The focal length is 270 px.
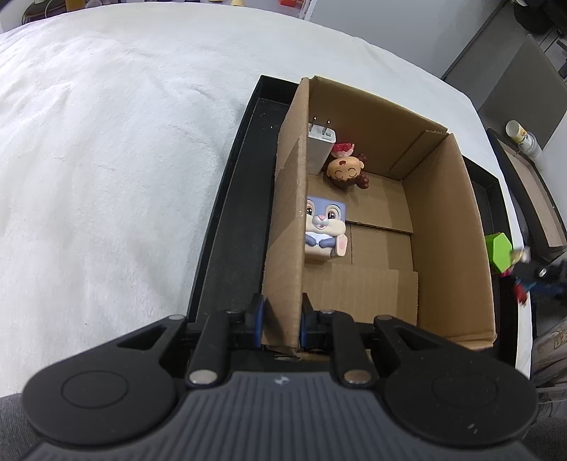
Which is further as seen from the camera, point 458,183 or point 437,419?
point 458,183

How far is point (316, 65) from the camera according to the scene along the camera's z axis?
1.168ft

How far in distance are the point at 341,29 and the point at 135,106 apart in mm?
1413

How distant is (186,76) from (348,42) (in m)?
0.361

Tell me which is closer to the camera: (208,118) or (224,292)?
(224,292)

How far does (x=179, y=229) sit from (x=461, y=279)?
22.3 centimetres

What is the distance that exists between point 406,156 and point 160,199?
0.234 metres

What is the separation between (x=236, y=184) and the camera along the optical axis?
228 mm

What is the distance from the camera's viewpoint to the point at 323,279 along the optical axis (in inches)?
8.02

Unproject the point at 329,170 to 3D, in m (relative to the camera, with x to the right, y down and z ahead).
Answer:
(0.044, -0.061, 0.231)

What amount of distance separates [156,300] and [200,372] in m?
0.139

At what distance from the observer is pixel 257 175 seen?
0.238m

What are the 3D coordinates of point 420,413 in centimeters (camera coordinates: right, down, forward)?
(3.1, 3.9, 4.3)

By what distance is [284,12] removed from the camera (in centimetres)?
134.1

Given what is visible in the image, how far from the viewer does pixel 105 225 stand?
0.614ft

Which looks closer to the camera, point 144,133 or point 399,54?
point 144,133

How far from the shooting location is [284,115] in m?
0.279

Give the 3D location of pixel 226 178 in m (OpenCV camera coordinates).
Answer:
(-0.044, -0.048, 0.209)

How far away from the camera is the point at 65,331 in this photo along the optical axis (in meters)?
0.147

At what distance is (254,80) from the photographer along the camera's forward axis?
0.990ft

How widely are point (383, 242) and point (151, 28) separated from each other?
0.514 m

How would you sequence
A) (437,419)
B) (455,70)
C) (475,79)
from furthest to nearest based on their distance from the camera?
(455,70) → (475,79) → (437,419)

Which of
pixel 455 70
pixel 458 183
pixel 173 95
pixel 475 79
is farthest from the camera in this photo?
pixel 455 70
